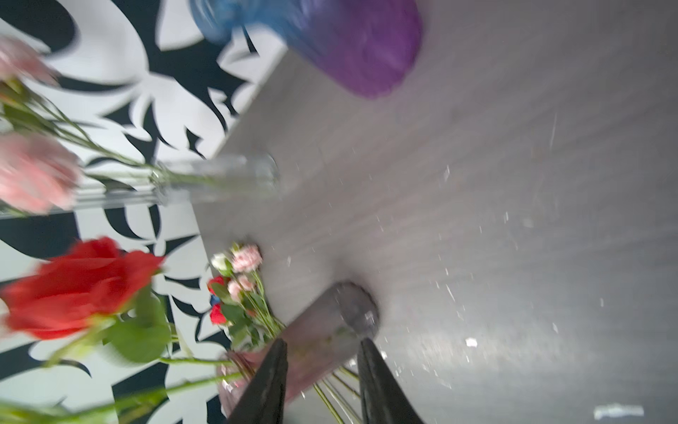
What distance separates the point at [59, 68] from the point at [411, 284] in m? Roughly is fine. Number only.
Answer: 0.61
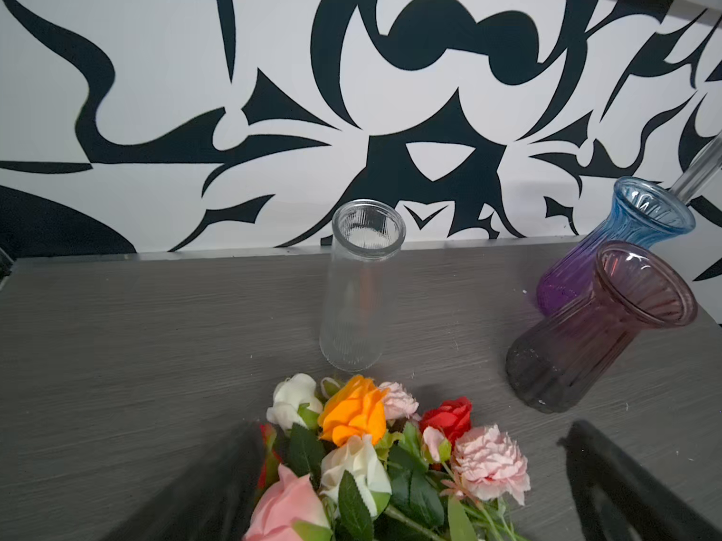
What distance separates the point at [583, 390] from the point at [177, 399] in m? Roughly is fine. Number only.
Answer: 0.46
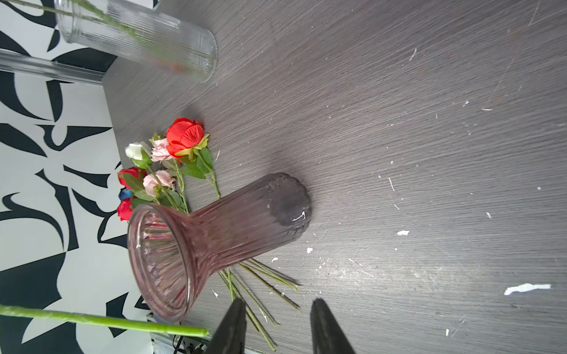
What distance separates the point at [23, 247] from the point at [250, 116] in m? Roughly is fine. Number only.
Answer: 0.65
